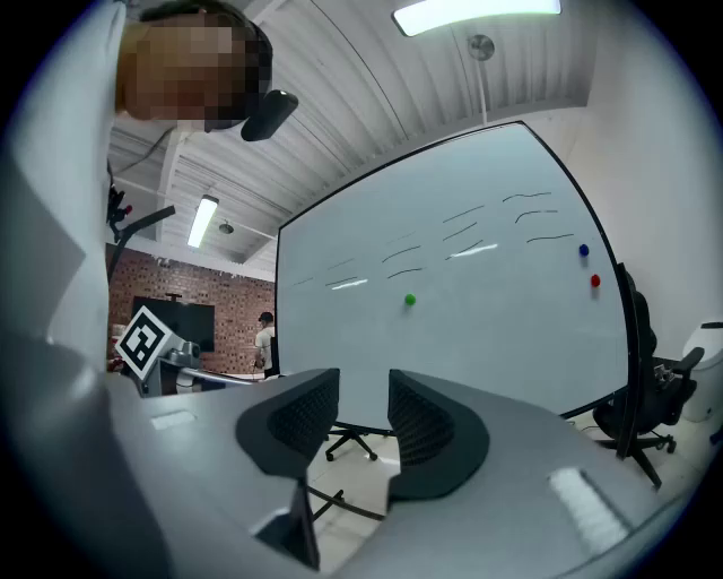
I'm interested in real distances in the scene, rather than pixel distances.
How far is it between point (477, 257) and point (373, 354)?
0.373 metres

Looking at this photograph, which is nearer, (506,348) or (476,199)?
(506,348)

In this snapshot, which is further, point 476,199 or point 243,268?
point 243,268

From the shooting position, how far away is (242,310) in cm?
282.8

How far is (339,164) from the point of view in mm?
1621

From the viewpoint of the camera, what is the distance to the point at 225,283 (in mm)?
2654

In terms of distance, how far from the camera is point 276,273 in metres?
0.773

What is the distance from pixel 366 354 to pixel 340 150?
1878 mm

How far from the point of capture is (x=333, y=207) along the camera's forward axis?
2.195ft

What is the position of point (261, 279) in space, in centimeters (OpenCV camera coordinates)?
(-211.6, -12.9, 325.1)

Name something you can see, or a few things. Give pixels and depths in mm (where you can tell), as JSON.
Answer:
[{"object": "red magnet", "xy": [595, 282]}, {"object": "whiteboard", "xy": [486, 261], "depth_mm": 357}, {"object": "blue magnet", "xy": [584, 252]}, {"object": "green magnet", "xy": [409, 300], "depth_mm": 440}]

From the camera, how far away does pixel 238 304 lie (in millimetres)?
2798

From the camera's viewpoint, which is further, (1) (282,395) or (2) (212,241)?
(2) (212,241)

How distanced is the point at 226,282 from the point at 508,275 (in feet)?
12.149

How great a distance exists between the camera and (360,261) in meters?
0.548

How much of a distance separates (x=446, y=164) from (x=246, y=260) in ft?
11.328

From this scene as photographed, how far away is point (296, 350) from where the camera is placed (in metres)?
0.610

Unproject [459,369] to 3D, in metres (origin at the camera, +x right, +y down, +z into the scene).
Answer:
(0.220, 0.190, 0.339)
